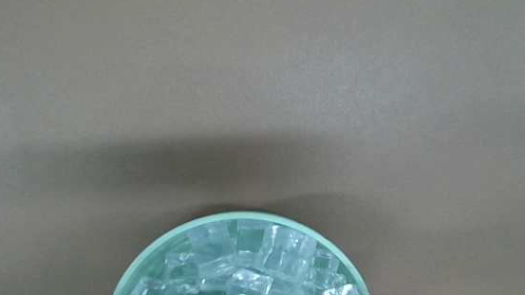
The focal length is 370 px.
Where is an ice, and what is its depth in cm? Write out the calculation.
Pixel: (284, 257)
Endpoints: (262, 246), (310, 263)
Span in pixels = √((310 - 262)² + (263 - 246)²) = 51 px
Physical span ≈ 2.6 cm
Distance from the camera = focal length × physical span / span in pixels = 370 × 2.6 / 51 = 18.9 cm
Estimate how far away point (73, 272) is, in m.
0.225
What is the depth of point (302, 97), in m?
0.218
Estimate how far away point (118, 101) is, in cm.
21.3
